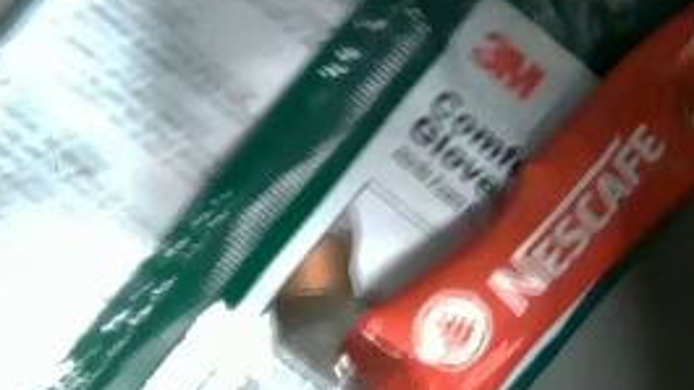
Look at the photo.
Input: Work out how far the surface at <333, 24> is from the camera's viewpoint. I need it in m.
Output: Roughly 0.180 m
Input: The surface at <158, 239> to the surface at <137, 168>, how far? I need it in m.
Output: Roughly 0.015 m
Input: Depth to the surface at <137, 168>, please. I need it in m.
Output: Roughly 0.177 m
Input: Straight-line distance, the surface at <333, 24> to the surface at <627, 294>? I need it in m.
Output: Roughly 0.090 m
Input: What's the camera depth reading for the surface at <404, 35>? I need it in m.
Output: Roughly 0.179 m
